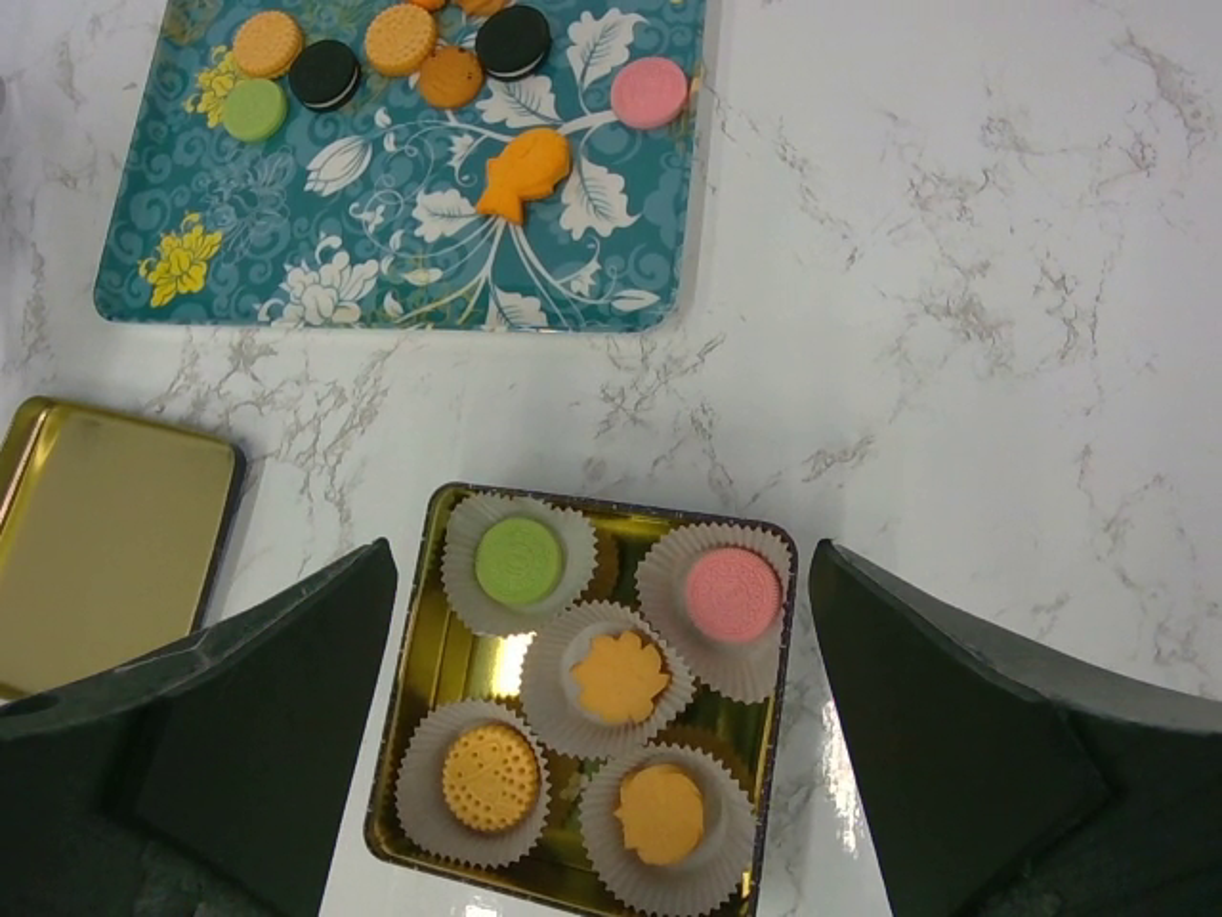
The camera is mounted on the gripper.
What's the minimum gripper opening that fits around the green cookie at (520, 554) (centimetres)? No need to be exact. About 4 cm.
How far away does the gold tin at (117, 501) sit from the point where this was shot (centimetres)? No need to be exact. About 45 cm.
